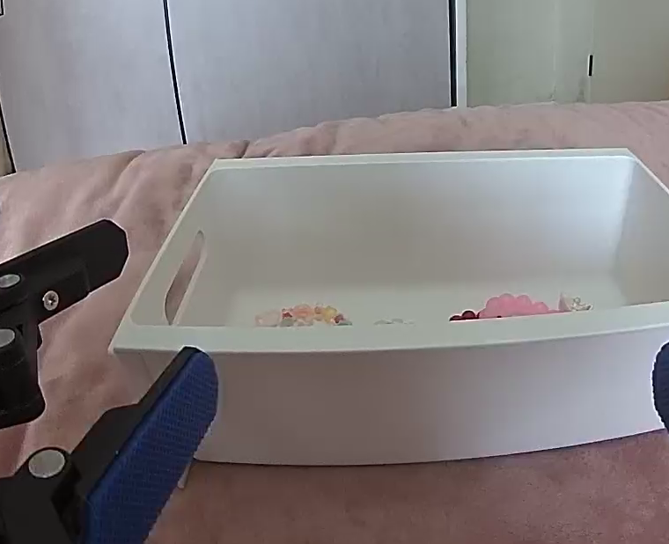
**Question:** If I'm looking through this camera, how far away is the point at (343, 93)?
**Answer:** Close to 169.1 centimetres.

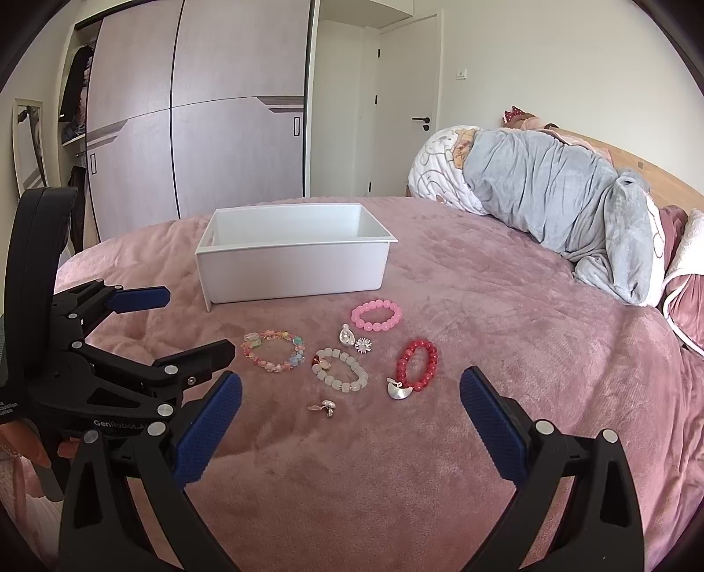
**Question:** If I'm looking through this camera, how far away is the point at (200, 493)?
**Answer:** Close to 14.6 centimetres.

